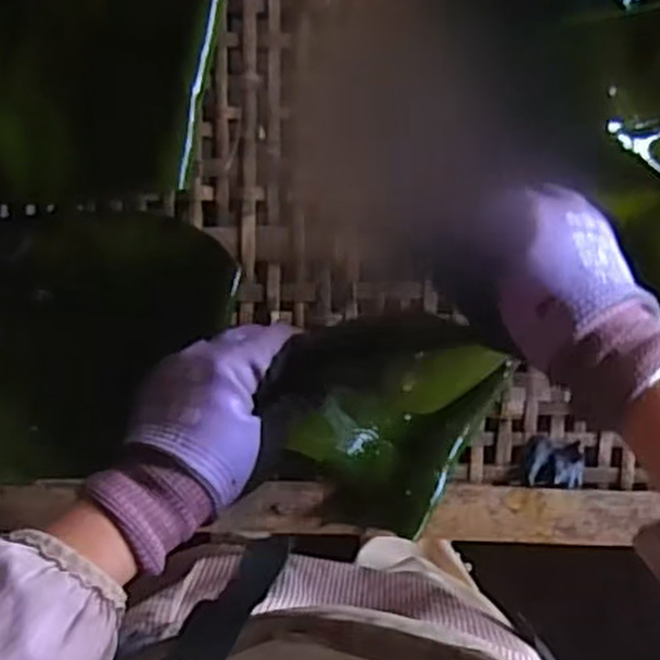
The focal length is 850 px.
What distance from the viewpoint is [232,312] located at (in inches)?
22.85

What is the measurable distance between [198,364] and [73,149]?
243 millimetres

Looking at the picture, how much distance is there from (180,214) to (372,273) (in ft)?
0.445

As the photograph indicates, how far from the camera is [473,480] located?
59.7 centimetres

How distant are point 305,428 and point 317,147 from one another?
0.188 metres

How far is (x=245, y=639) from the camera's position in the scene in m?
0.405

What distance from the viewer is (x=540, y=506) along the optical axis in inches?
23.14

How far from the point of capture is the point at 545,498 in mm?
588

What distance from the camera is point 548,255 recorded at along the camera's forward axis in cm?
37.7

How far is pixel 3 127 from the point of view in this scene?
570 millimetres

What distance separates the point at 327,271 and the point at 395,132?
0.101 m

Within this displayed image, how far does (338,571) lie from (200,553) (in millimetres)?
131

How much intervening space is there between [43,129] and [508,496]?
39.9 cm

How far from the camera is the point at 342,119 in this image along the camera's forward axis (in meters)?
0.583

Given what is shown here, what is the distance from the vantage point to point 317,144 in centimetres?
58.4

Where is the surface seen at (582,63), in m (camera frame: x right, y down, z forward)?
(0.158, -0.165, 0.564)

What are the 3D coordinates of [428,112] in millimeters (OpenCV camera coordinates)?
(63, -139, 577)

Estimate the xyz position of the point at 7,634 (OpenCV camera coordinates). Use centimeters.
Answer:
(-12.8, 12.1, 32.2)

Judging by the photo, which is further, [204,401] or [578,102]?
[578,102]

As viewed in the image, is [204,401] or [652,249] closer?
[204,401]
